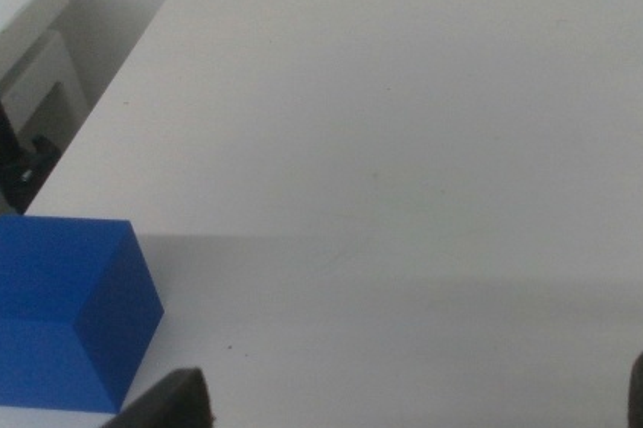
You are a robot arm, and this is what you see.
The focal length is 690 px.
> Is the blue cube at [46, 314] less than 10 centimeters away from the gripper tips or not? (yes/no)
no
